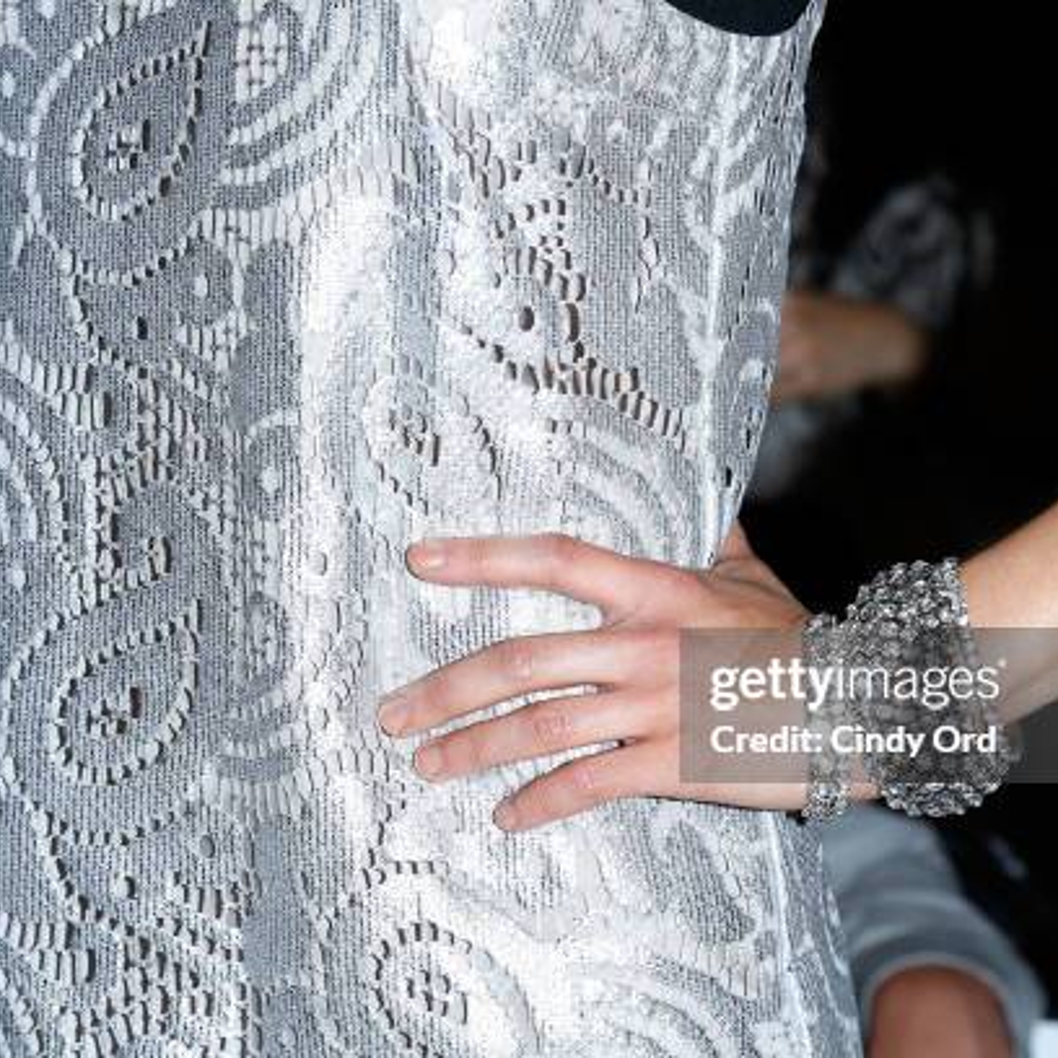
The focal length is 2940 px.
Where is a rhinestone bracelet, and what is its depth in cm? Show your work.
Pixel: (898, 646)
Endpoints: (885, 571), (942, 815)
Apparent span = sqrt((942 - 885)^2 + (815 - 571)^2) = 251 px
Physical span: about 8.0 cm
Depth = focal length * physical span / apparent span = 2940 * 8.0 / 251 = 93.7 cm
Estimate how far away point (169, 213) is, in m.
0.82
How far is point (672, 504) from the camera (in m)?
0.86
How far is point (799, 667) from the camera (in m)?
0.95
